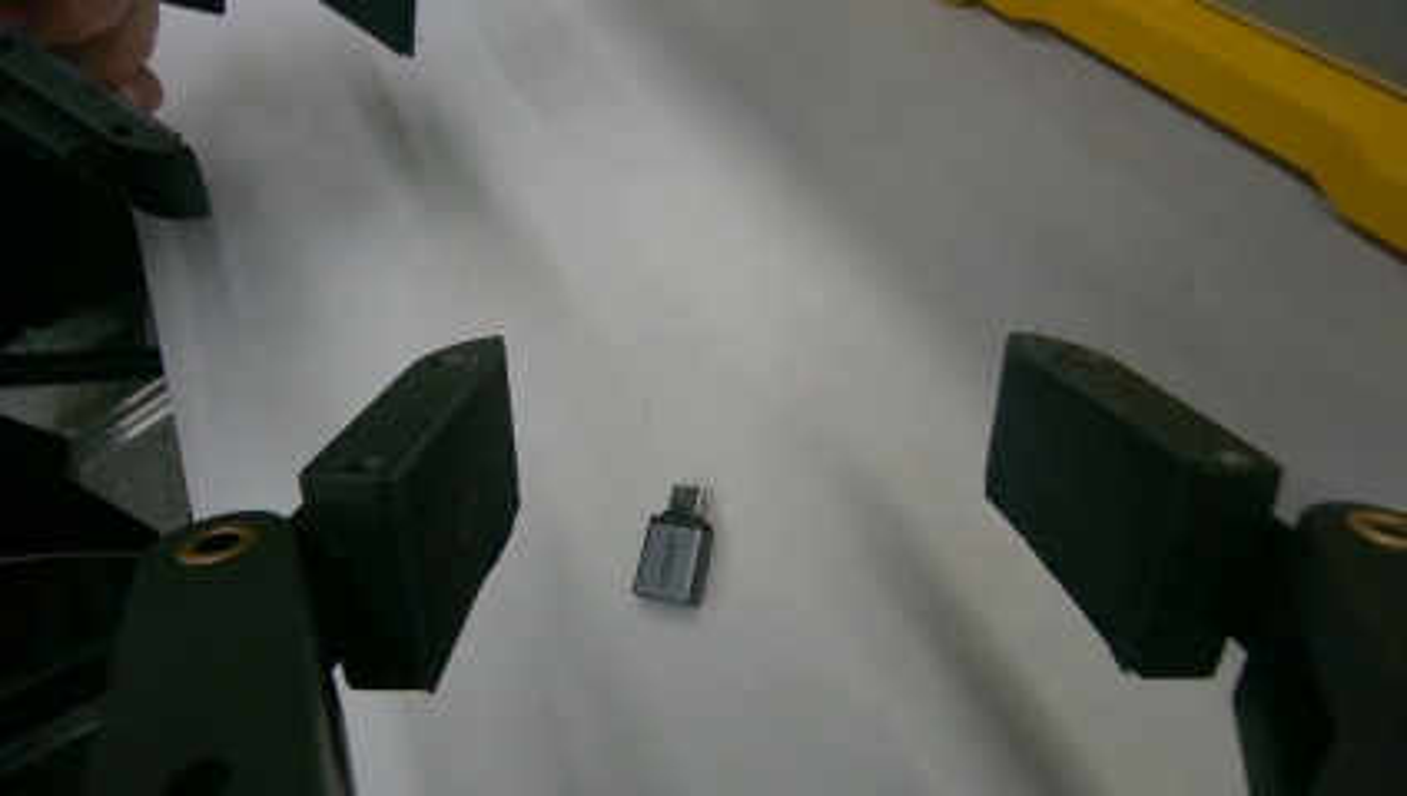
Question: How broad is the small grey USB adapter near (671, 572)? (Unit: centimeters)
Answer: 1.4 centimeters

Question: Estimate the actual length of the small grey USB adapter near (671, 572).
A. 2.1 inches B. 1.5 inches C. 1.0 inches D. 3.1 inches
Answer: C

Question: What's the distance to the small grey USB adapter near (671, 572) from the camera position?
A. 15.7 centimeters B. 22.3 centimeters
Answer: A

